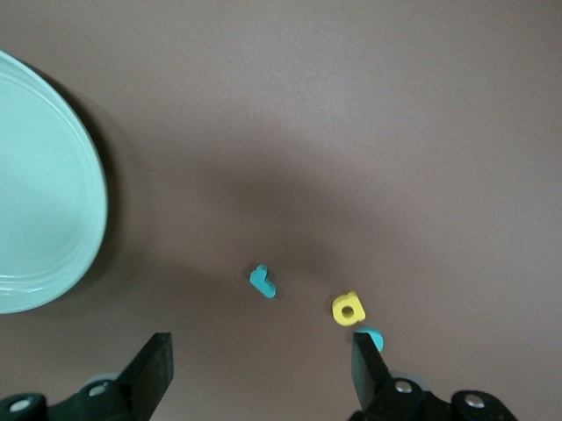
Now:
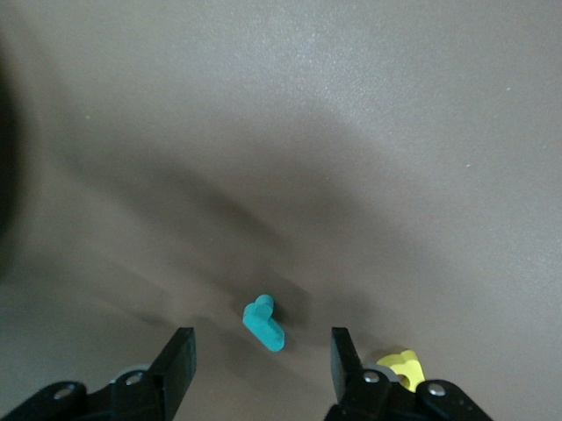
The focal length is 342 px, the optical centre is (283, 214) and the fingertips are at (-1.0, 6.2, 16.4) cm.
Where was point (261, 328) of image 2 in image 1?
[260, 284]
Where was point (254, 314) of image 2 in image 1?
[256, 276]
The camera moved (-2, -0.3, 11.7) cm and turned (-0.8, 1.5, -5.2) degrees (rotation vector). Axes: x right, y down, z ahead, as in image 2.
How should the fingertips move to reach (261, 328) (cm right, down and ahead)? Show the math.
Match in image 1: (260, 284)
Lens distortion: small
Without the rotation = (260, 284) rotated by (0.8, -1.5, 5.2) degrees = (245, 276)
Shift in y = 276 - 328 = -52 px
Pixels from centre = 276 - 214 = 62 px
Depth = (focal length × move down - pixels from centre × move ahead) / shift = (342 × (-0.3) - 62 × 11.7) / (-52) = (-102.6 - 725.4) / (-52) = -828 / (-52) = 15.9 cm
Right of the camera = (x - centre x) × depth / focal length = (261 - 283) × 15.9 / 342 = -1.0 cm
Down from the camera = (y - centre y) × depth / focal length = (328 - 214) × 15.9 / 342 = 5.3 cm
Offset = (right, down, depth) - fingertips = (-1.0, 5.3, 15.9) - (-1.0, 6.2, 16.4) = (0.0, -0.9, -0.5) cm
Between the fingers? yes
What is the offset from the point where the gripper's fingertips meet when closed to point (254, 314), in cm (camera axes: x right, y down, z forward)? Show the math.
Match in image 1: (256, 276)
Lens distortion: small
Without the rotation = (256, 276) rotated by (0.8, -1.5, 5.2) degrees = (242, 268)
Shift in y = 268 - 314 = -46 px
Pixels from centre = 268 - 214 = 54 px
Depth = (focal length × move down - pixels from centre × move ahead) / shift = (342 × (-0.3) - 54 × 11.7) / (-46) = (-102.6 - 631.8) / (-46) = -734.4 / (-46) = 16.0 cm
Right of the camera = (x - centre x) × depth / focal length = (254 - 283) × 16.0 / 342 = -1.4 cm
Down from the camera = (y - centre y) × depth / focal length = (314 - 214) × 16.0 / 342 = 4.7 cm
Offset = (right, down, depth) - fingertips = (-1.4, 4.7, 16.0) - (-1.0, 6.2, 16.4) = (-0.4, -1.5, -0.4) cm
Between the fingers? maybe
